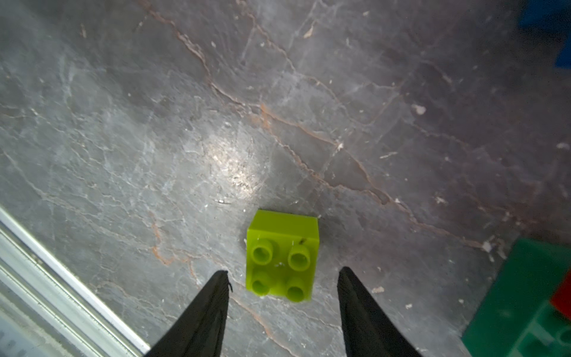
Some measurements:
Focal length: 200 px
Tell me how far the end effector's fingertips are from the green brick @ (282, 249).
0.9 inches.
